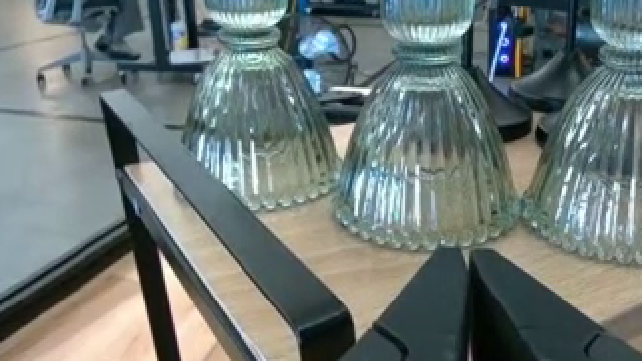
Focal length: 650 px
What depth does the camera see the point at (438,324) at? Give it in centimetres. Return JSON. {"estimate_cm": 7.5}
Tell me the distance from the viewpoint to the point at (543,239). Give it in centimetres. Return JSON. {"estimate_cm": 19.1}
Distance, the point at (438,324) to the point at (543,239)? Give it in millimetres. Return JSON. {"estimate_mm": 128}
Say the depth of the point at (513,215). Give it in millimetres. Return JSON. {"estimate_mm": 200}
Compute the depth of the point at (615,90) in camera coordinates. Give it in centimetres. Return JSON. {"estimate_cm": 18.1}
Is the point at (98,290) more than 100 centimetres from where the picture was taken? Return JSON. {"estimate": false}
